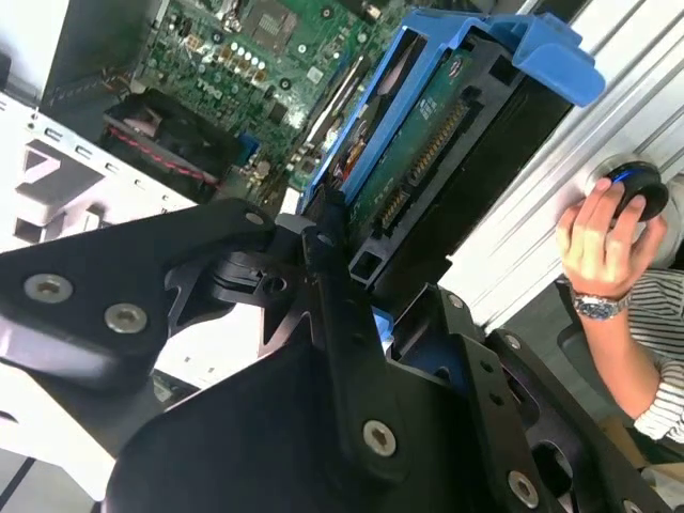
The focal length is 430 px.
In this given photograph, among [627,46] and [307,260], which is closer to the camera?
[307,260]

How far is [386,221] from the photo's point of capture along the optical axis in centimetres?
12.3

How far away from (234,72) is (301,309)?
14.98 inches

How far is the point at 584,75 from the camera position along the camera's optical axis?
95 mm

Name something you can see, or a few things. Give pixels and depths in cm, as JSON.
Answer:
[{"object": "disk", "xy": [422, 160], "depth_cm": 11.5}]

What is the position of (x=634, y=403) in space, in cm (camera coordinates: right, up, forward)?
(45.0, -22.8, 64.1)

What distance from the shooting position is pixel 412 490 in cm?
6.3

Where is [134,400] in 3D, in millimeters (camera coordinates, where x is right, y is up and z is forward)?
(-32, -23, 66)

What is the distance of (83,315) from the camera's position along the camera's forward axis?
0.064 m

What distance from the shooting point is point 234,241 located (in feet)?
0.341

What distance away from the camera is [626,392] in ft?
2.077

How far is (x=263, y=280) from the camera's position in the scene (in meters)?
0.108

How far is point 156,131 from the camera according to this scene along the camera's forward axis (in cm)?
33.1

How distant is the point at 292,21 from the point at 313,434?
0.404 metres

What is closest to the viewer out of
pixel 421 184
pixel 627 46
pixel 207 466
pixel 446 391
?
pixel 207 466

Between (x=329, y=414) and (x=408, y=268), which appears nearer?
(x=329, y=414)

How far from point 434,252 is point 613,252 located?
0.408 m

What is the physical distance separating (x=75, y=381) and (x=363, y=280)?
3.27 inches
